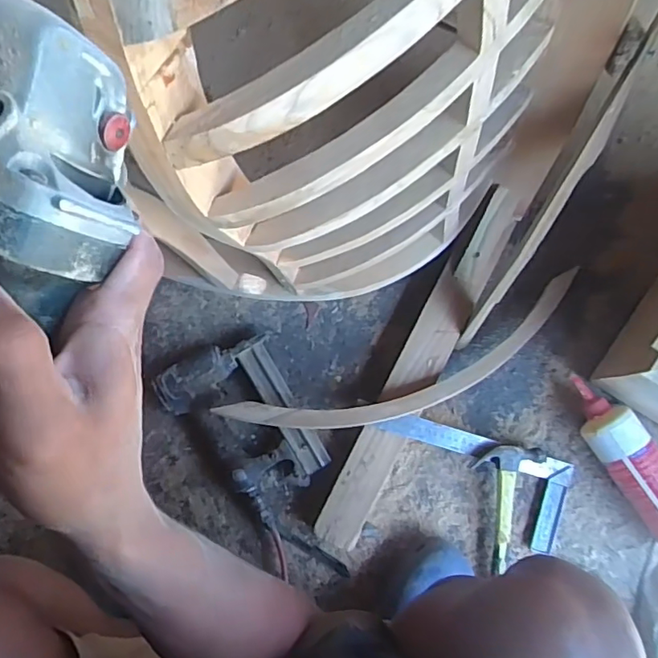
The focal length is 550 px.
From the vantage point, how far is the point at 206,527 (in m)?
0.74

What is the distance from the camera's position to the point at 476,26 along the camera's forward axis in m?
0.32

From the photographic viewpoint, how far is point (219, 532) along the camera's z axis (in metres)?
0.74

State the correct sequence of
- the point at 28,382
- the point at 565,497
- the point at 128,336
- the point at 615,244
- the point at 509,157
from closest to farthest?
the point at 28,382, the point at 128,336, the point at 509,157, the point at 565,497, the point at 615,244

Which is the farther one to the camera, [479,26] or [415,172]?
[415,172]

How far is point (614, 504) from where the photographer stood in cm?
69.0

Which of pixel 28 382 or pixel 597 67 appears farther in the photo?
pixel 597 67

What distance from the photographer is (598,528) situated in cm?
69.1

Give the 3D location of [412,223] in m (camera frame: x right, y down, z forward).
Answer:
(0.082, -0.103, 0.551)

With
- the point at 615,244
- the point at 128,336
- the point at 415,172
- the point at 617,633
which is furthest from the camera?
the point at 615,244

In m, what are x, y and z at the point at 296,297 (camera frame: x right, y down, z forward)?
(-0.037, -0.035, 0.626)

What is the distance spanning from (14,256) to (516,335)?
2.117 ft

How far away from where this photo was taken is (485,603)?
0.33m

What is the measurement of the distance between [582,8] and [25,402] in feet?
1.41

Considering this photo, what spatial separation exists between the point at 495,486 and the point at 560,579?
0.40 meters

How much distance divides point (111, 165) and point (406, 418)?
0.54 m

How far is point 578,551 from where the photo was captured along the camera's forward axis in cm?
69.4

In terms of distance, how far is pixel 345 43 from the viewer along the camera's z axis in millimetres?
274

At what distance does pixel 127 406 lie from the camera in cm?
21.8

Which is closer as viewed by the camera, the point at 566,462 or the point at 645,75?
the point at 566,462

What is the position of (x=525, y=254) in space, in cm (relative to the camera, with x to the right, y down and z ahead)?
(20.3, -7.6, 57.7)

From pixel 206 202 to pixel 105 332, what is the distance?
158 millimetres

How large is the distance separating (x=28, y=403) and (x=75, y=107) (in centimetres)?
10.9
